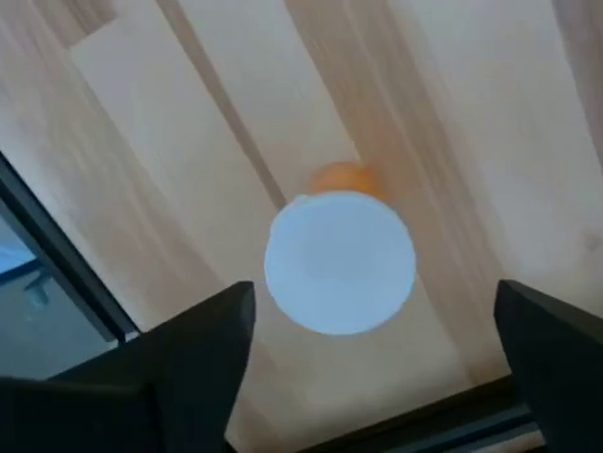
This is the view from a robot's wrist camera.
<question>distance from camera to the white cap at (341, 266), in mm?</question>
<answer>116</answer>
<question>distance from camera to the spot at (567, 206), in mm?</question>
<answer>165</answer>
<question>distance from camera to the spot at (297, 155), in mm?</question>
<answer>173</answer>
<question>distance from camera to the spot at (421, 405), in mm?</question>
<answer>213</answer>
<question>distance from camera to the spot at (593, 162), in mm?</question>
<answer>157</answer>
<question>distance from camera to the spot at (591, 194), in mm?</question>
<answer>162</answer>
